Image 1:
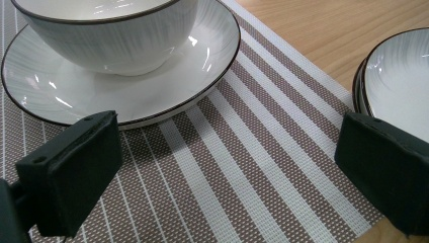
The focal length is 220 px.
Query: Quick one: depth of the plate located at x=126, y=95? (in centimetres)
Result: The plate located at x=126, y=95 is at a depth of 17.3 centimeters.
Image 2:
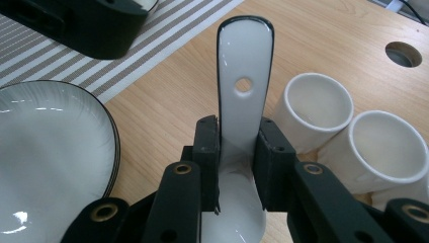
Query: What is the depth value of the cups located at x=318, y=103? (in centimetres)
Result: Seen from the camera, the cups located at x=318, y=103 lie at a depth of 22.9 centimeters.
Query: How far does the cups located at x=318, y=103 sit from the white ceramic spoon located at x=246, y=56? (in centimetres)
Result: The distance separating the white ceramic spoon located at x=246, y=56 and the cups located at x=318, y=103 is roughly 17.9 centimeters.
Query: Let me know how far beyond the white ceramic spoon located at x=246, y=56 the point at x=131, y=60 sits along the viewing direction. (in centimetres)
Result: Compared with the white ceramic spoon located at x=246, y=56, the point at x=131, y=60 is farther from the lens by 21.9 centimeters.
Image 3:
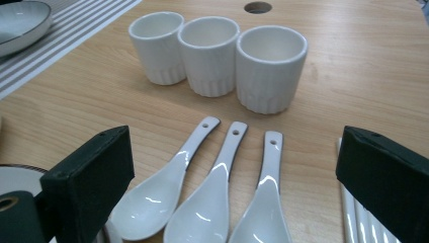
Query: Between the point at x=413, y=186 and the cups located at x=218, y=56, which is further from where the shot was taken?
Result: Out of the cups located at x=218, y=56 and the point at x=413, y=186, the one further from the camera is the cups located at x=218, y=56.
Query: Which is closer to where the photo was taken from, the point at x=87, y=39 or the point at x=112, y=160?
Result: When the point at x=87, y=39 and the point at x=112, y=160 are compared by distance to the camera, the closer is the point at x=112, y=160.
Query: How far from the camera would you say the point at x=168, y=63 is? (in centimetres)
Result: The point at x=168, y=63 appears at a camera distance of 24.5 centimeters.
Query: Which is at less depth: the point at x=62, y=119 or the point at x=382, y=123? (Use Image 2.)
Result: Between the point at x=62, y=119 and the point at x=382, y=123, the one more in the foreground is the point at x=382, y=123.
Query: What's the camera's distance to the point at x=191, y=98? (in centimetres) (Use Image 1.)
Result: The depth of the point at x=191, y=98 is 13.4 centimeters.
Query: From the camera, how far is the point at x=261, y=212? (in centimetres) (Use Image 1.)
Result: The point at x=261, y=212 appears at a camera distance of 12.6 centimeters.
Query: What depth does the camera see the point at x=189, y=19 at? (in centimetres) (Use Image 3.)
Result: Relative to the camera, the point at x=189, y=19 sits at a depth of 38.5 centimeters.
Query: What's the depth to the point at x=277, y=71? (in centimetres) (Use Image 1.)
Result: The point at x=277, y=71 appears at a camera distance of 19.6 centimeters.
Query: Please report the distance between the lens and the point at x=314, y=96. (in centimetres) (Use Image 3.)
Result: The photo places the point at x=314, y=96 at a depth of 24.5 centimeters.
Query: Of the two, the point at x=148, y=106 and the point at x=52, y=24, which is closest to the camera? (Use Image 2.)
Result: Between the point at x=52, y=24 and the point at x=148, y=106, the nearer to the camera turns out to be the point at x=52, y=24.
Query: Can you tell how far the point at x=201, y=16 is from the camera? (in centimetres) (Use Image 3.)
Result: In camera coordinates, the point at x=201, y=16 has a depth of 38.9 centimeters.
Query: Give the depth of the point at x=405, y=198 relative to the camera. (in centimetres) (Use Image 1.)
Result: The estimated depth of the point at x=405, y=198 from the camera is 6.3 centimeters.
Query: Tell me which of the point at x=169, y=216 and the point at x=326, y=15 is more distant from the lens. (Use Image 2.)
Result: Of the point at x=169, y=216 and the point at x=326, y=15, the one sitting further away is the point at x=326, y=15.
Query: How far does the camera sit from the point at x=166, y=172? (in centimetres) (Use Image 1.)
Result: Measured from the camera, the point at x=166, y=172 is 14.0 centimeters away.
